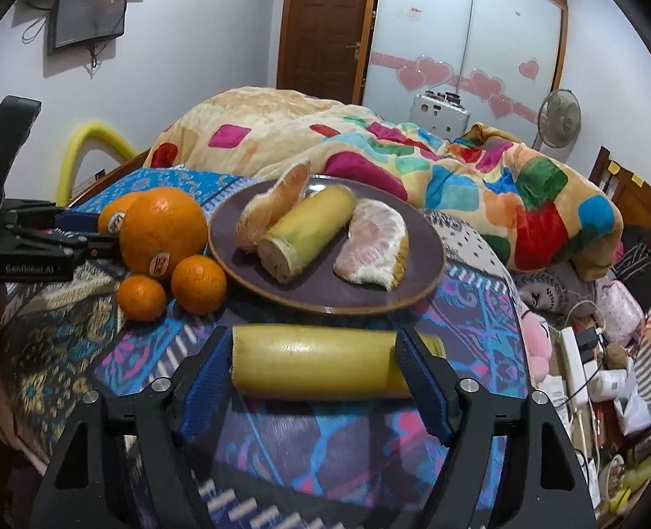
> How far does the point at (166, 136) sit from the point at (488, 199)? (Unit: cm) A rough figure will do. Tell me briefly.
Measured point to point, the point at (488, 199) and the point at (166, 136) are 82 cm apart.
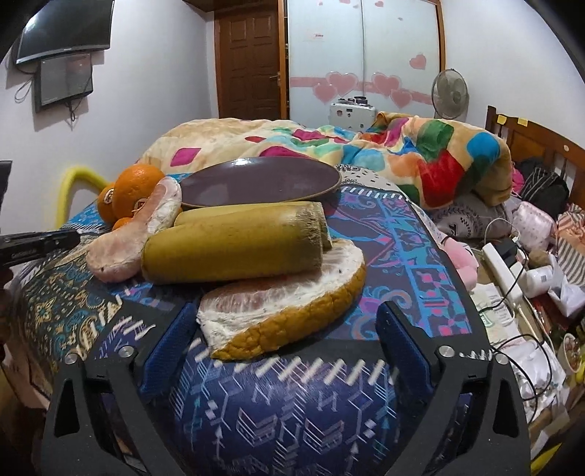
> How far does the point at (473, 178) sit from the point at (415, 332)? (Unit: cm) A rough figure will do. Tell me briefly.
Measured point to point, the point at (415, 332) and the point at (473, 178) are 56 cm apart.
